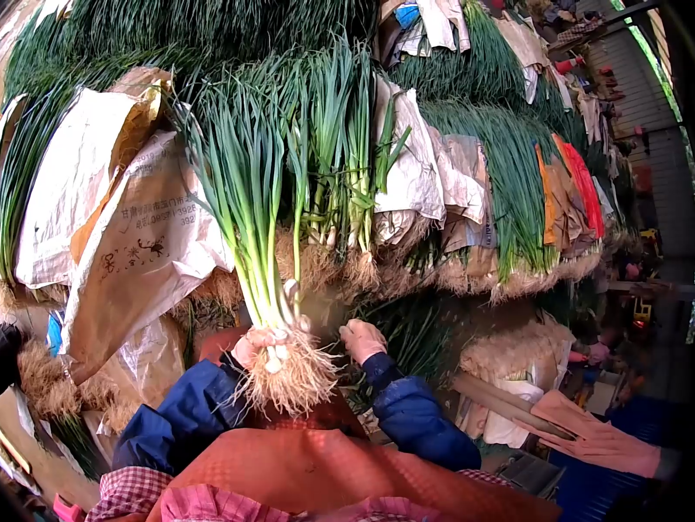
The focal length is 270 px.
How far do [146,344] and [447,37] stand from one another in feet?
7.176

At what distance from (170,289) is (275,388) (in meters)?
0.363

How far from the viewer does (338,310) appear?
1.149 m

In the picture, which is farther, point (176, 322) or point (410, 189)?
point (176, 322)

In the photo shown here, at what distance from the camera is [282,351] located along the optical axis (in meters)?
0.334

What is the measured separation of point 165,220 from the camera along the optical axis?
1.626ft

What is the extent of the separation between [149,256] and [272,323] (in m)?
0.362

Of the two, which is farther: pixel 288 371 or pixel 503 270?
pixel 503 270

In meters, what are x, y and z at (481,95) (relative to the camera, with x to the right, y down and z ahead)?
(0.813, -0.959, 1.204)

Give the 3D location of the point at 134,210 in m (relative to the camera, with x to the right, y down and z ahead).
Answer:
(-0.419, -0.093, 0.395)

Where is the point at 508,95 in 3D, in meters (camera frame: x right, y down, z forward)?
(1.119, -1.097, 1.311)

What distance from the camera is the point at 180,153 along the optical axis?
20.42 inches

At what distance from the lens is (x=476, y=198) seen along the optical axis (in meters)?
0.762

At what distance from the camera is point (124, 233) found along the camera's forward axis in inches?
15.13

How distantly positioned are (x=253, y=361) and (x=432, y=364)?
1.391 m

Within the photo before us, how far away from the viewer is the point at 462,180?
767mm

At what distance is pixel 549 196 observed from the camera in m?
0.849

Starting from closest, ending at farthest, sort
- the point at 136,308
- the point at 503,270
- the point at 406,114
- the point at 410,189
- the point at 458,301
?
the point at 136,308 → the point at 410,189 → the point at 406,114 → the point at 503,270 → the point at 458,301

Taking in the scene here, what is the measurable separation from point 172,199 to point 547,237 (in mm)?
1260

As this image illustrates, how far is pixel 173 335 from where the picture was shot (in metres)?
0.939

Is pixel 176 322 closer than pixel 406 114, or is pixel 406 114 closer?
pixel 406 114

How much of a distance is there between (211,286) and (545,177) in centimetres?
128.3

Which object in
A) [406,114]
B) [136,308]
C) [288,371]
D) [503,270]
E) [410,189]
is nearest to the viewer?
[288,371]
